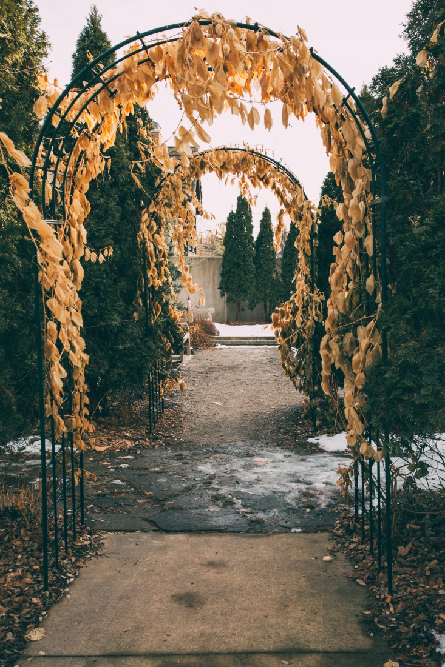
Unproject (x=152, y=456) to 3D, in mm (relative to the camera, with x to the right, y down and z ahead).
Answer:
(-710, 1246, 4945)

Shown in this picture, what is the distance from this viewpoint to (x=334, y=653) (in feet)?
6.97

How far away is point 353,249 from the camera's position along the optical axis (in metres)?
2.70

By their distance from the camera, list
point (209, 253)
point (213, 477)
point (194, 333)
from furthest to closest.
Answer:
point (209, 253)
point (194, 333)
point (213, 477)

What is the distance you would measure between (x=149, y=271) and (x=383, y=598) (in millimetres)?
3911

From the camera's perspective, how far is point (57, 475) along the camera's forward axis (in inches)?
154

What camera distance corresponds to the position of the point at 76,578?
278cm

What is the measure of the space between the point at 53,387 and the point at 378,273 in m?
1.85

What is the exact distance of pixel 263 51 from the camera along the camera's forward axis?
86.4 inches

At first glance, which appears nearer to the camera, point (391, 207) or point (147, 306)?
point (391, 207)

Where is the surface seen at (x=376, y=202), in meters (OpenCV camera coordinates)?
(0.81, -0.69, 2.58)

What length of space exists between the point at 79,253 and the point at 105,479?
2241mm

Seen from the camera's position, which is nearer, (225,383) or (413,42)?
(413,42)

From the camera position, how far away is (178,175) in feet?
17.1

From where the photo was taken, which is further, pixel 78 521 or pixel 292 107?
pixel 78 521

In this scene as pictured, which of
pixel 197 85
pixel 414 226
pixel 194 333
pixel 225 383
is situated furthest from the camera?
pixel 194 333

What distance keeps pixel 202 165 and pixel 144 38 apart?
3043 mm

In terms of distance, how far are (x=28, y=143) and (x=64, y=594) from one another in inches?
149

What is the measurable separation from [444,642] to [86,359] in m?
2.26

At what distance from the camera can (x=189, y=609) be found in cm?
246

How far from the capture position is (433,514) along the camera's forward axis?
10.3 ft

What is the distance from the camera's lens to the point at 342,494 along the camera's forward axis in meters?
3.92

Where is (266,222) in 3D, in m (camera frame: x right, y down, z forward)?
(1.66, -4.16, 18.31)
